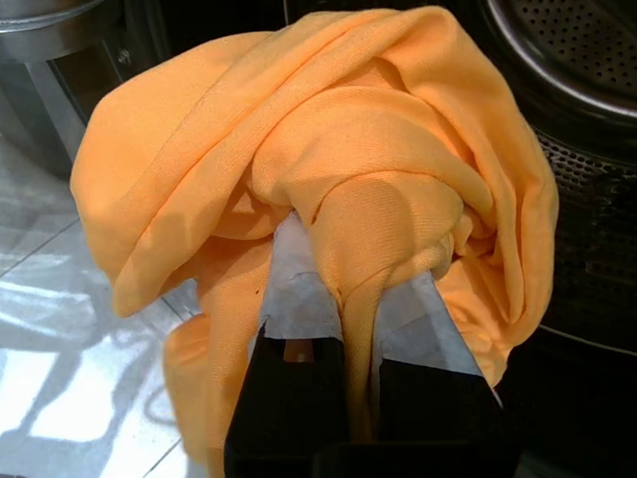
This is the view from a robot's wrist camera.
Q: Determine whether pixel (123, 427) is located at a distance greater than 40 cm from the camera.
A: Yes
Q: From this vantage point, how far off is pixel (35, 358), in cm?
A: I'd estimate 65 cm.
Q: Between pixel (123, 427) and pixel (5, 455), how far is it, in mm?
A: Around 146 mm, point to point.
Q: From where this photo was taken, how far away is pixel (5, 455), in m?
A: The depth is 0.60 m.
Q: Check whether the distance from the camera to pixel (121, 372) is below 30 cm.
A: No
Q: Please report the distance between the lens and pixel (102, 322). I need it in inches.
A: Pixel (102, 322) sits about 27 in away.
